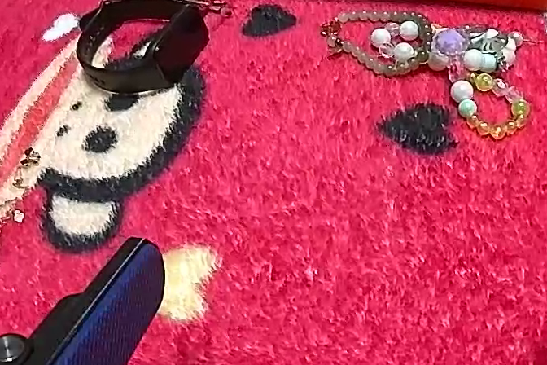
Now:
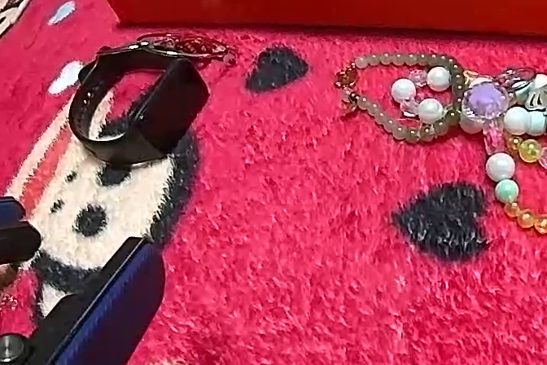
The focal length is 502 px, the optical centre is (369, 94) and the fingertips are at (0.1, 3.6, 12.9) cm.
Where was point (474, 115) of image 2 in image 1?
[441, 53]
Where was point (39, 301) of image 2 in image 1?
[50, 211]
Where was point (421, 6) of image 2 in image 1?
out of view
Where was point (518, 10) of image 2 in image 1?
out of view
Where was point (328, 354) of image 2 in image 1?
[334, 225]
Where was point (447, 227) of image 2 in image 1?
[422, 132]
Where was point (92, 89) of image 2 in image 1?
[94, 33]
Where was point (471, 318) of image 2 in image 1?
[448, 193]
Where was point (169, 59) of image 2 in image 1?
[179, 3]
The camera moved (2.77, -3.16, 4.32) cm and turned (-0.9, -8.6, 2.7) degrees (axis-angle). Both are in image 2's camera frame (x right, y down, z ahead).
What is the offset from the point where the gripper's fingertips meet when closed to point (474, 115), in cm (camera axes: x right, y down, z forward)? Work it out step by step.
Match in image 1: (441, 53)
Lens distortion: small
Corrected for the turn = (441, 53) rotated by (0.9, 8.6, -2.7) degrees = (518, 38)
Disparity in y = 38 - 115 = -77 px
Pixels from centre = 38 - 94 = -56 px
Depth = (focal length * move down - pixels from centre * move ahead) / disparity = (502 * (-3.16) - (-56) * 4.32) / (-77) = (-1586.32 - (-241.92)) / (-77) = -1344.4 / (-77) = 17.5 cm
Right of the camera = (x - centre x) * depth / focal length = (474 - 369) * 17.5 / 502 = 3.7 cm
Down from the camera = (y - centre y) * depth / focal length = (115 - 94) * 17.5 / 502 = 0.7 cm
Offset = (right, down, depth) - fingertips = (3.7, 0.7, 17.5) - (0.1, 3.6, 12.9) = (3.6, -2.9, 4.6) cm
Between the fingers? no
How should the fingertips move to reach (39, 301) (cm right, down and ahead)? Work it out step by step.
Match in image 1: (50, 211)
Lens distortion: too large to triangulate
Depth by eye ~ 16.4 cm
Right of the camera ~ -13.9 cm
Down from the camera ~ 8.7 cm
Offset = (right, down, depth) - fingertips = (-13.9, 8.7, 16.4) - (0.1, 3.6, 12.9) = (-14.0, 5.1, 3.5) cm
Between the fingers? no
